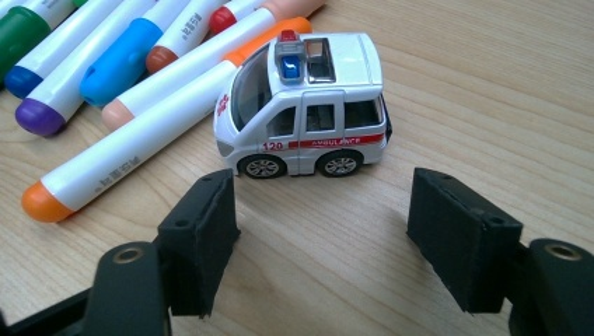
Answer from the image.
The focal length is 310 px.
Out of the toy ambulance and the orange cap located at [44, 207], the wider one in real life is the toy ambulance.
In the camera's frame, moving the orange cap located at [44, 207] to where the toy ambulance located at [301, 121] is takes 3.5 inches right, 1.1 inches up and 0.3 inches back.
